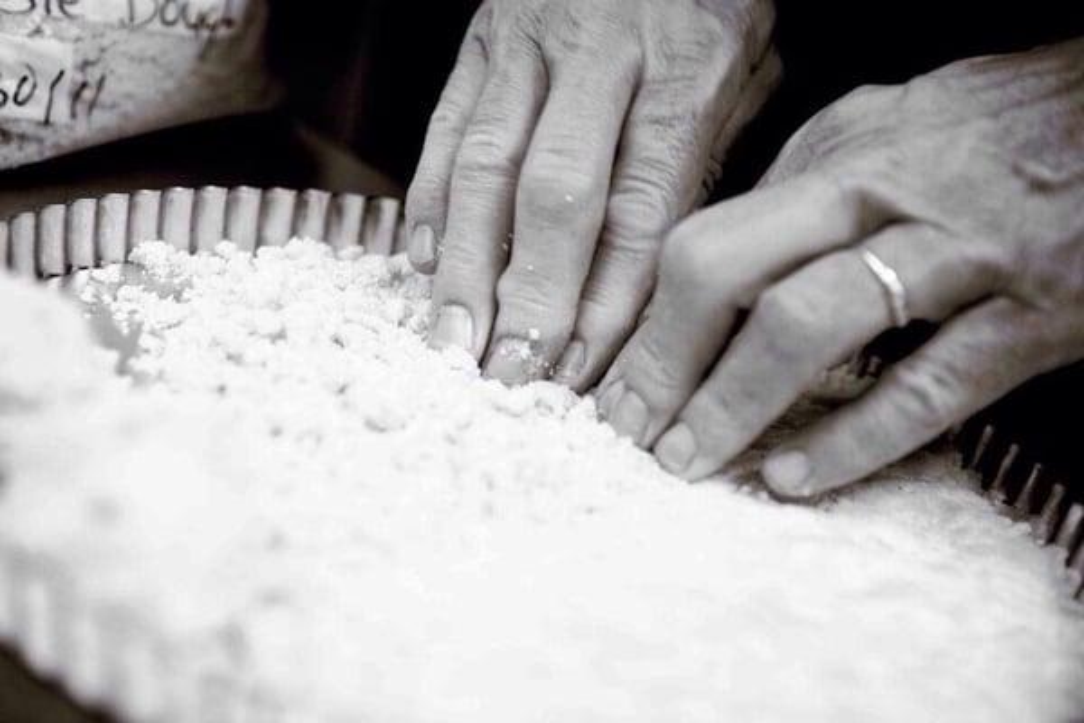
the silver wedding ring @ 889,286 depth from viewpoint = 36.3 cm
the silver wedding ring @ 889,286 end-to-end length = 1.9 cm
